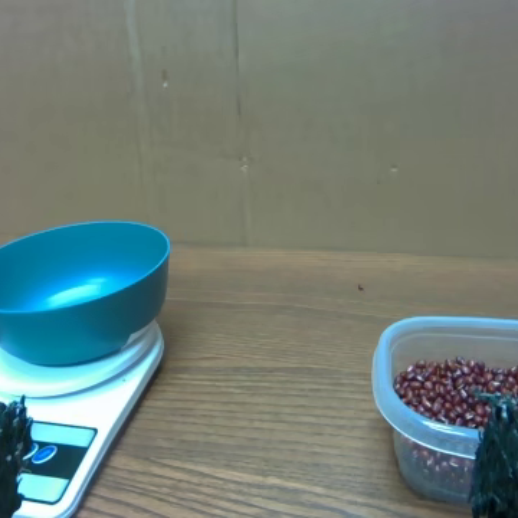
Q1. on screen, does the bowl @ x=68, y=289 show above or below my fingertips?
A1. above

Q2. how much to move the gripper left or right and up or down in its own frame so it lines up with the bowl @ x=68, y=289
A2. left by 18.7 cm, then down by 14.6 cm

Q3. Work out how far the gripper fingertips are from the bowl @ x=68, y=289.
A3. 40.2 cm

